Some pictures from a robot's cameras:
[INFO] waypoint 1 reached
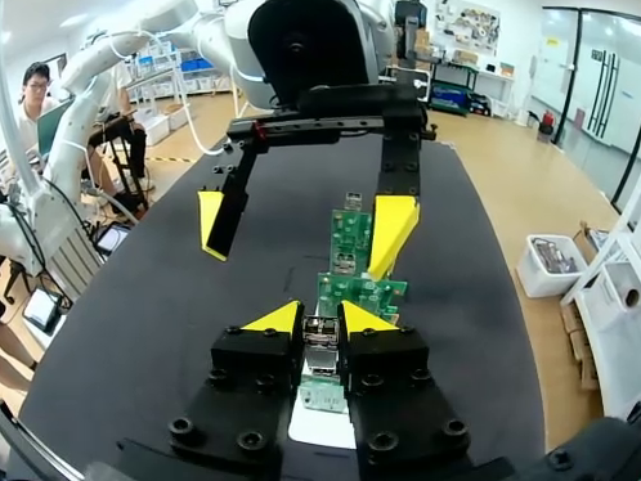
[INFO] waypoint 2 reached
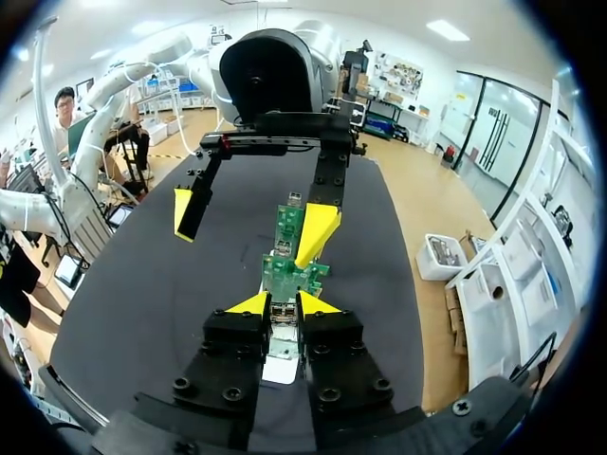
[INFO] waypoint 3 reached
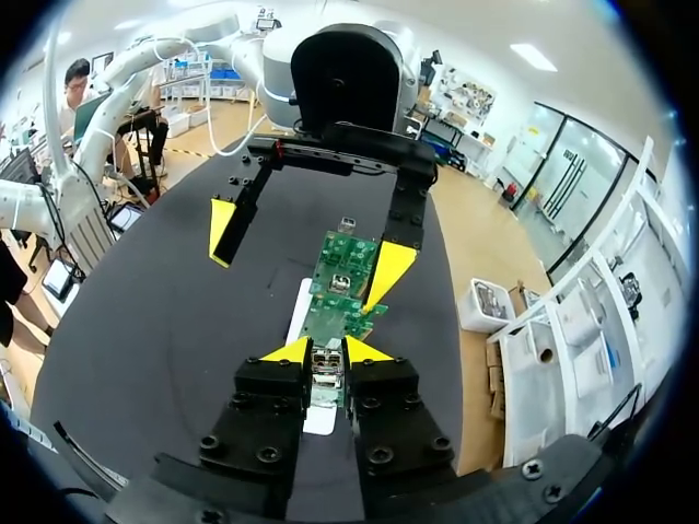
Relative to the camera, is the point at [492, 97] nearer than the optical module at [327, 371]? No.
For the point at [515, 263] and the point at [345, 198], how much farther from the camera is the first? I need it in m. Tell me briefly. by 1.566 m
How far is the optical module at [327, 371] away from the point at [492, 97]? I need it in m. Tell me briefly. Estimated: 4.586 m.
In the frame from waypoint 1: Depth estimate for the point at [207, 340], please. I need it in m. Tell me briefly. Estimated at 0.303 m.
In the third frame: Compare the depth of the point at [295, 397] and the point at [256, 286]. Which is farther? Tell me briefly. The point at [256, 286], I'd say.
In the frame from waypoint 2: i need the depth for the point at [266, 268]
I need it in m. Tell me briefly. Roughly 0.201 m from the viewpoint.
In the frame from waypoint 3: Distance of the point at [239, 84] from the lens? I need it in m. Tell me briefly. It's 2.817 m away.
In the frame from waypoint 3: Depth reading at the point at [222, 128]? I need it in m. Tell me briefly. The depth is 2.244 m.
